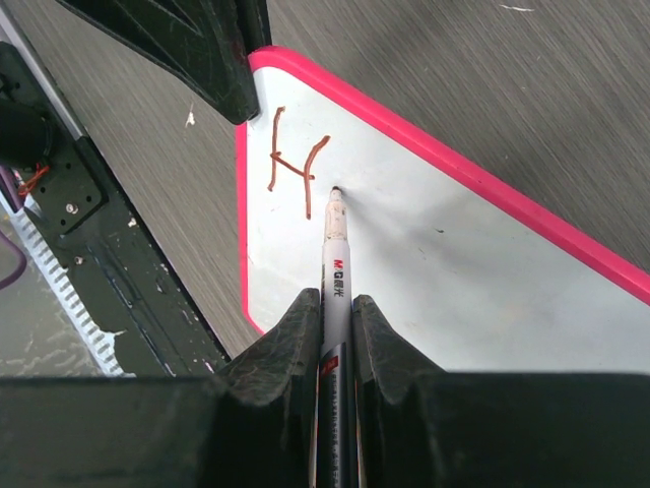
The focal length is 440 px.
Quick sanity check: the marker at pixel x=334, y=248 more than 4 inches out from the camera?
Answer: Yes
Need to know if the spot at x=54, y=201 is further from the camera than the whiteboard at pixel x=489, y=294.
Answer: Yes
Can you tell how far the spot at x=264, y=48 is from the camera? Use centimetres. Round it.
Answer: 16 centimetres
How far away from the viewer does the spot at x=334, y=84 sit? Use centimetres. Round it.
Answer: 15 centimetres
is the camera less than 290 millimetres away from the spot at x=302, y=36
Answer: No
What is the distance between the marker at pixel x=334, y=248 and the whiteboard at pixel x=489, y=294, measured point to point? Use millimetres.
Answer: 63 millimetres
